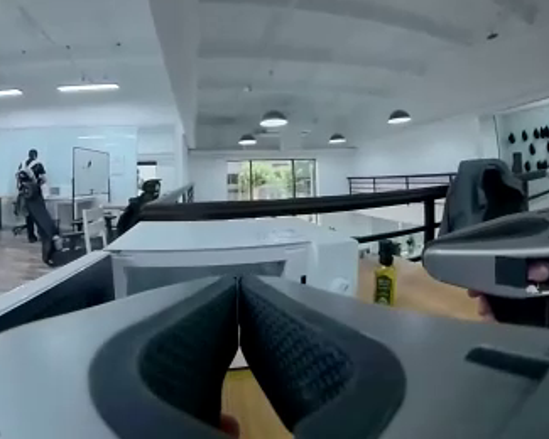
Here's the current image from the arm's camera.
**I'm trying to tell which is farther from the camera, point (330, 249) or point (225, 73).**
point (225, 73)

**Estimate the distance between the camera and point (93, 32). Answer in m. Digits only.**
3.26

**Of point (450, 71) and point (299, 21), which one is farther from the camera?**
point (450, 71)

**Now find how far point (130, 132) is from point (130, 9). Answer in m. Digits only.**
3.23

